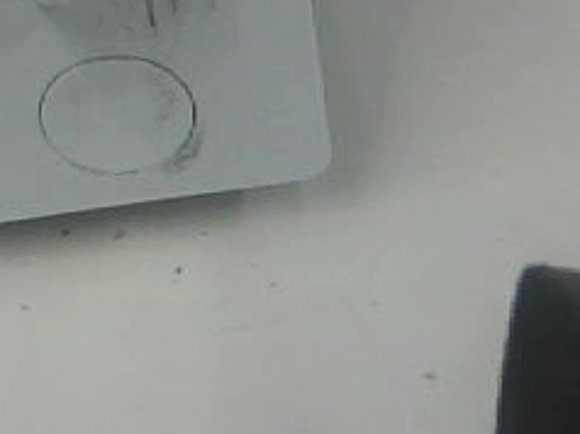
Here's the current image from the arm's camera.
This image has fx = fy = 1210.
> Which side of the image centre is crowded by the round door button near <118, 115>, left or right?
left
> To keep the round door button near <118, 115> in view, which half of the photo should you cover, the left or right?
right
